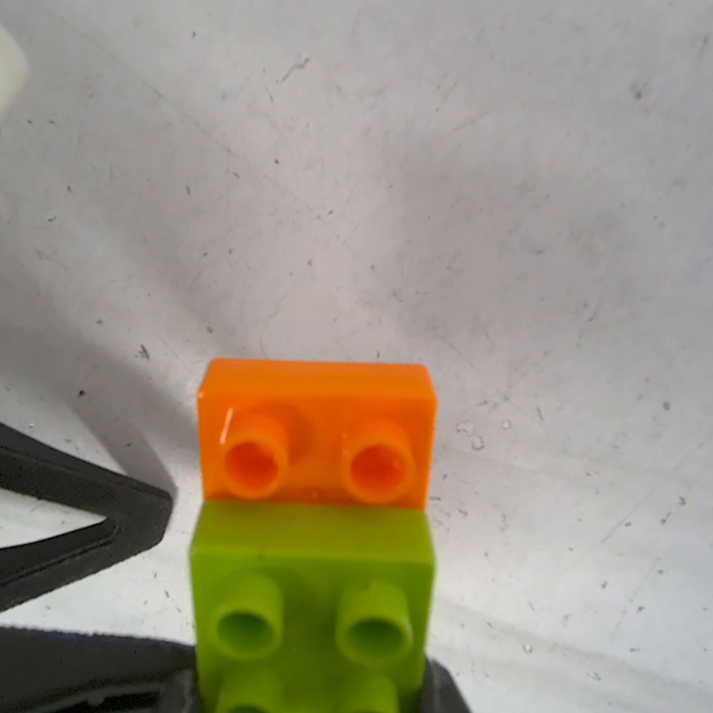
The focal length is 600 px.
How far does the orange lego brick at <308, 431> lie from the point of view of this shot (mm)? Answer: 83mm
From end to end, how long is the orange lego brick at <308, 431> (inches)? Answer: 1.3in
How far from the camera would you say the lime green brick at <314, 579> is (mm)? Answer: 80mm
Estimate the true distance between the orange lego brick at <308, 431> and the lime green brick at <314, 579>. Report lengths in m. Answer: 0.018m
